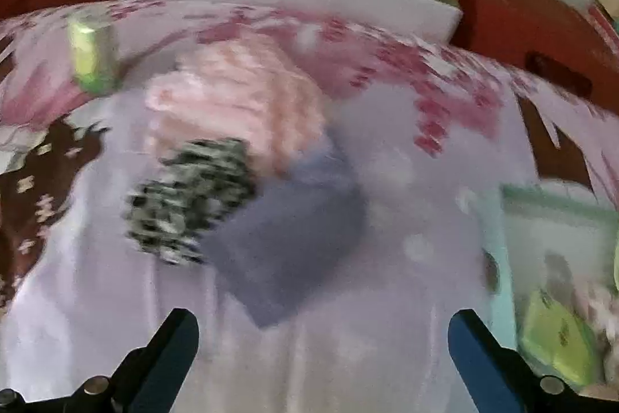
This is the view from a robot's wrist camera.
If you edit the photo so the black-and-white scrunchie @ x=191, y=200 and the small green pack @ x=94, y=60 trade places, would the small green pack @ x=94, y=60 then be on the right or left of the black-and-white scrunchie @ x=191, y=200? right
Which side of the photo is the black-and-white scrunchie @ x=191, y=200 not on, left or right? right
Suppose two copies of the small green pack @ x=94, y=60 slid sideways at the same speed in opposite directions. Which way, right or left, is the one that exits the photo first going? left
